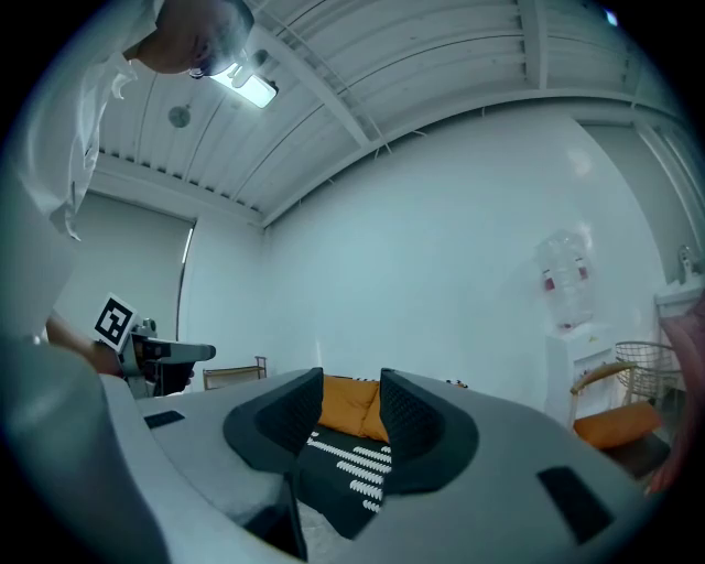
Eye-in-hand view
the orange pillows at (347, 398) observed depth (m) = 0.99
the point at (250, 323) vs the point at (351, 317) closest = point at (351, 317)
